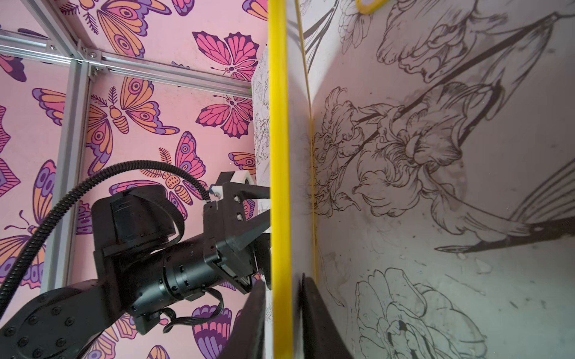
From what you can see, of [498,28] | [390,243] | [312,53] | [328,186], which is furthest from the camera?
[312,53]

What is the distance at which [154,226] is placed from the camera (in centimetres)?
21.7

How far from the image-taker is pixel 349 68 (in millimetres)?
208

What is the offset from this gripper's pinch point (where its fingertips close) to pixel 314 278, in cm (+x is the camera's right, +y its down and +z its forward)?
(4.0, 7.2, 16.4)

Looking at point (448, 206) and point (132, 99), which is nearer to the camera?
point (448, 206)

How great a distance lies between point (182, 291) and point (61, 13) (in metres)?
0.519

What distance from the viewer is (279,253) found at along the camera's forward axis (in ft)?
0.206

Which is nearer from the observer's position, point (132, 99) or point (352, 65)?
point (352, 65)

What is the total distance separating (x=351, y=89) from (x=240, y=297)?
1.687 ft

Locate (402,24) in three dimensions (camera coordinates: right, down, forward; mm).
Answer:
(93, -110, 156)

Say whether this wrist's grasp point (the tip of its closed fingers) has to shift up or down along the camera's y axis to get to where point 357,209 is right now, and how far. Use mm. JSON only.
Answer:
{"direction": "up", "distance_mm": 20}

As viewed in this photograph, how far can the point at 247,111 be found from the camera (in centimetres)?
61.1

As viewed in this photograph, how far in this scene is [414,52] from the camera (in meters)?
0.147

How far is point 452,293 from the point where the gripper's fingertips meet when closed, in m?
0.110

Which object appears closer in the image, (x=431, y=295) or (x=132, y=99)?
(x=431, y=295)

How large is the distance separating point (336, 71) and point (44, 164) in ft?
1.921

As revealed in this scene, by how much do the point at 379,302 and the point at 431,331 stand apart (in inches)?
1.65

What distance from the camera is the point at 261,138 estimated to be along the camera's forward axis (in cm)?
46.5

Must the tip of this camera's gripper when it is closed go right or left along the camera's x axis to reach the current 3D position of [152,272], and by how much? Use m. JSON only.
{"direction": "left", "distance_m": 0.133}

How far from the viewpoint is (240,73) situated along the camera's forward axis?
0.562m

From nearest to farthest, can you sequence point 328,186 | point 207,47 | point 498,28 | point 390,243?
1. point 498,28
2. point 390,243
3. point 328,186
4. point 207,47

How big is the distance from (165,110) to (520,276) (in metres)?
0.628

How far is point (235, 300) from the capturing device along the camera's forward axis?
0.509 metres

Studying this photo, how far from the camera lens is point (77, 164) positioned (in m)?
0.412

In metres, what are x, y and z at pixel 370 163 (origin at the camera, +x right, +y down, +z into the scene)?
(0.080, -0.011, 0.182)

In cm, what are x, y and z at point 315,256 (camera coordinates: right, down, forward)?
(4.3, 9.6, 26.0)

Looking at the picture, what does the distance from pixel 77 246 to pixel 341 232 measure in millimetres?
526
